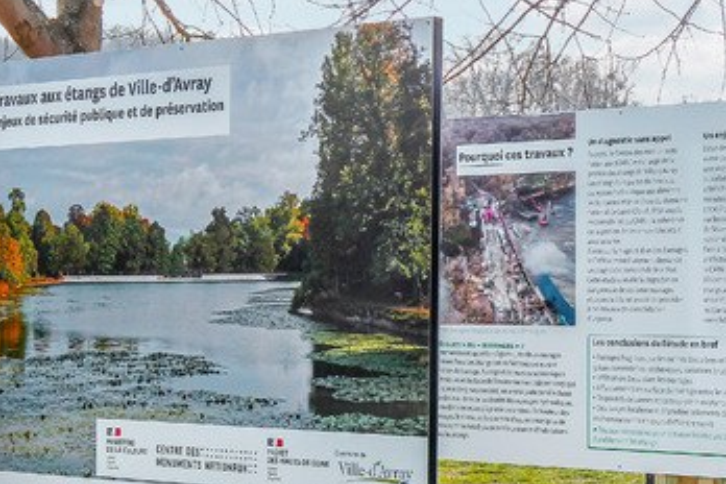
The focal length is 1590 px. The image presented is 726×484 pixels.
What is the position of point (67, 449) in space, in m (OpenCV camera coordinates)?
(-1.05, 0.74, 5.70)

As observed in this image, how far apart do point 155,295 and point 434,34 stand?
1463 millimetres

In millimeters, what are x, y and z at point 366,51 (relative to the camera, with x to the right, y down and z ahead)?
(13, -598, 5046)

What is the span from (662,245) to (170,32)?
6.04 m

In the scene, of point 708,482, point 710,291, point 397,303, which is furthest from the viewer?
point 708,482

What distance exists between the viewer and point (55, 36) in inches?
409

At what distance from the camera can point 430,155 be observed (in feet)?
16.1

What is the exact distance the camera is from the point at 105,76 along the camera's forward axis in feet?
18.9

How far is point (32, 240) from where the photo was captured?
19.7ft

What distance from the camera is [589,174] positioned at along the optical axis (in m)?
7.18

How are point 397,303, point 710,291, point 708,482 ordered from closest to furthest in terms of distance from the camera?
1. point 397,303
2. point 710,291
3. point 708,482

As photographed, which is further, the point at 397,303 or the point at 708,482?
the point at 708,482

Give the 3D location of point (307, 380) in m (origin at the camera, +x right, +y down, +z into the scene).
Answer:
(-0.18, 0.45, 5.11)

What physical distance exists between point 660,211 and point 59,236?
266cm

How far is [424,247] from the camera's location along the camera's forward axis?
4939mm

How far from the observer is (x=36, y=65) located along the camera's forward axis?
5988mm

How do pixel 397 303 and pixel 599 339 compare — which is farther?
pixel 599 339

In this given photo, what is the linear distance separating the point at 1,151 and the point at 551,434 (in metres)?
2.71

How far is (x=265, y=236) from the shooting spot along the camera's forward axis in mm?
5332

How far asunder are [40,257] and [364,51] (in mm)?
1607

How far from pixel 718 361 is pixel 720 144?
940mm

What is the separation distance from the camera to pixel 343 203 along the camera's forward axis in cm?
516
